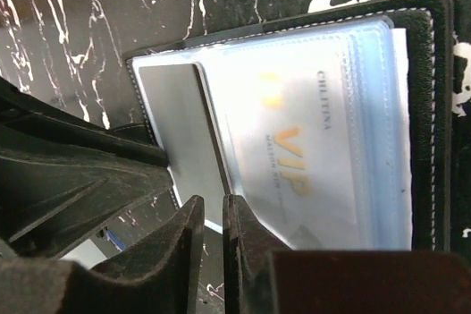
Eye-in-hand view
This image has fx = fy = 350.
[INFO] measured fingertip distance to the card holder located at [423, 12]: 100 mm
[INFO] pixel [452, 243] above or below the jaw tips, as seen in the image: below
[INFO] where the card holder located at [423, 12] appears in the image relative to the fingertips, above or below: above
